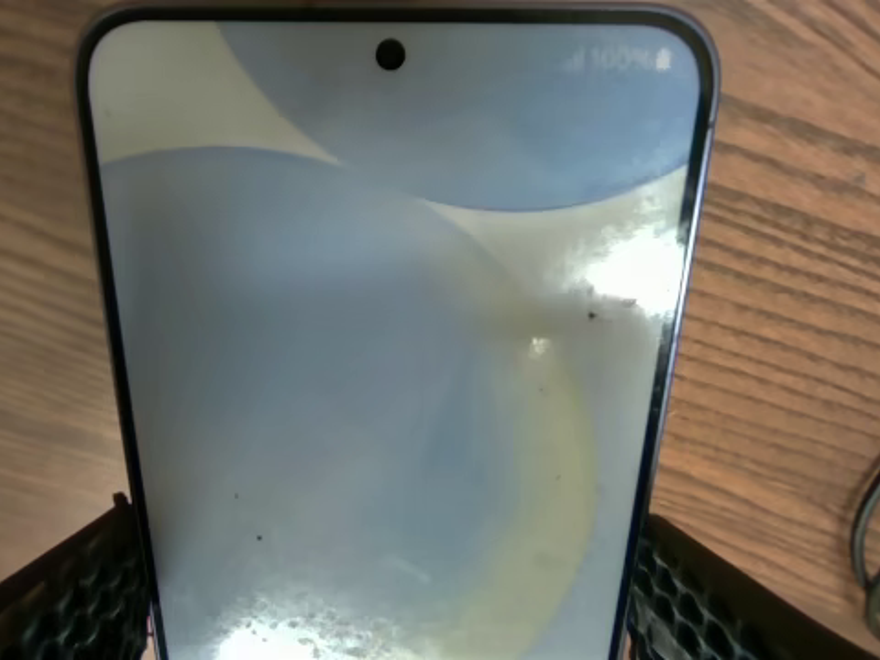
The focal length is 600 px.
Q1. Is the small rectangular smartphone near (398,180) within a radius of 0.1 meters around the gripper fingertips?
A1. Yes.

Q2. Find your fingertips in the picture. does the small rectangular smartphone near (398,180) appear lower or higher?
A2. Higher.

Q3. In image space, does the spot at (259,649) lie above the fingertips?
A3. No.

